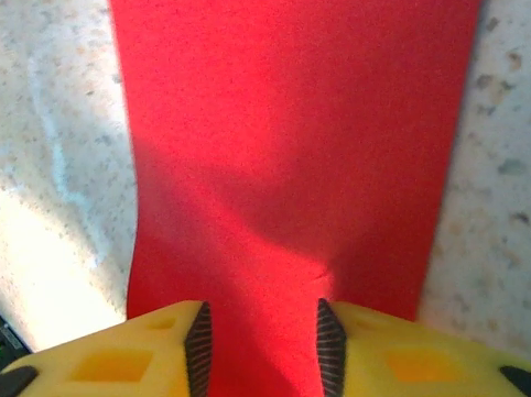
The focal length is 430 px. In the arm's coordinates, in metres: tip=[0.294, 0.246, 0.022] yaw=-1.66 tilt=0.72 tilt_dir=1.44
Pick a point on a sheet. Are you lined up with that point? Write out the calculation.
Sheet: pixel (290, 91)
Going straight down, the gripper lands at: (303, 287)
Gap right in the picture ≈ -0.005 m
Gap up in the picture ≈ 0.047 m
Picture right, in the arm's axes = (cos(yaw), sin(yaw)) = (cos(-1.66), sin(-1.66)) = (-0.089, -0.996)
Picture up, in the arm's axes = (-sin(yaw), cos(yaw)) = (0.996, -0.089)
Move = gap right × picture right + gap up × picture up = -0.005 × (-0.089, -0.996) + 0.047 × (0.996, -0.089) = (0.047, 0.001) m
Target = tip + move = (0.294, 0.246) + (0.047, 0.001) = (0.341, 0.247) m
Length of the move = √(0.047² + 0.001²) = 0.047 m
Lined up (within 0.02 m)? 0.047 ≥ 0.02, so no
